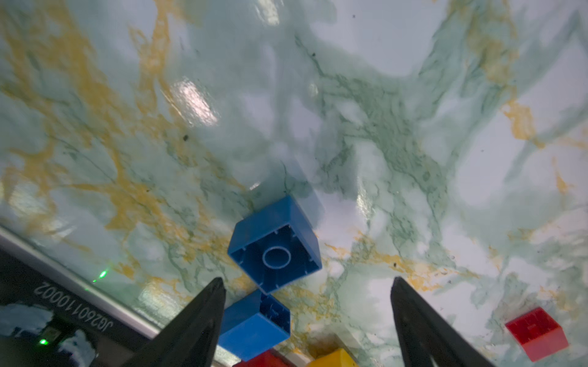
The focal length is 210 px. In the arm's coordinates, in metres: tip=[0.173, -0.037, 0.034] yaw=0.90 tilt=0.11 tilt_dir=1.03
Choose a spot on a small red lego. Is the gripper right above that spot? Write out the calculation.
Small red lego: pixel (536, 330)
Spot straight below the gripper: (302, 271)
Gap right in the picture ≈ 0.192 m
Gap up in the picture ≈ -0.097 m
Picture right, in the arm's axes = (cos(yaw), sin(yaw)) = (cos(0.90), sin(0.90)) = (0.622, 0.783)
Picture up, in the arm's axes = (-sin(yaw), cos(yaw)) = (-0.783, 0.622)
Move = gap right · picture right + gap up · picture up = 0.192 · (0.622, 0.783) + (-0.097) · (-0.783, 0.622) = (0.195, 0.090) m
Goal = tip + move = (0.173, -0.037) + (0.195, 0.090) = (0.368, 0.053) m
Distance to move = √(0.195² + 0.090²) = 0.215 m
Lined up (within 0.02 m)? 0.215 ≥ 0.02, so no
